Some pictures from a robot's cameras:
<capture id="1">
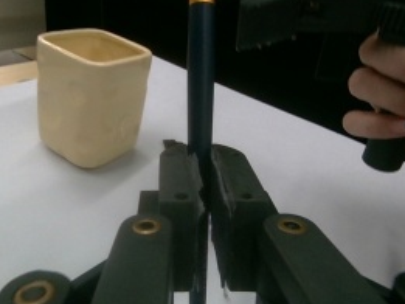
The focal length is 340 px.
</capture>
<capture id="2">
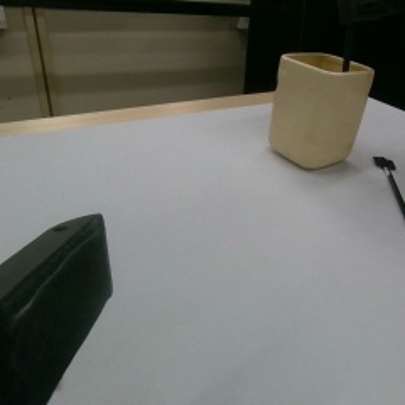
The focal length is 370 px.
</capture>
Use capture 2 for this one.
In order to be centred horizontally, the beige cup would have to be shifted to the left.
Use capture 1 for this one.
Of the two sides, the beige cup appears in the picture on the left.
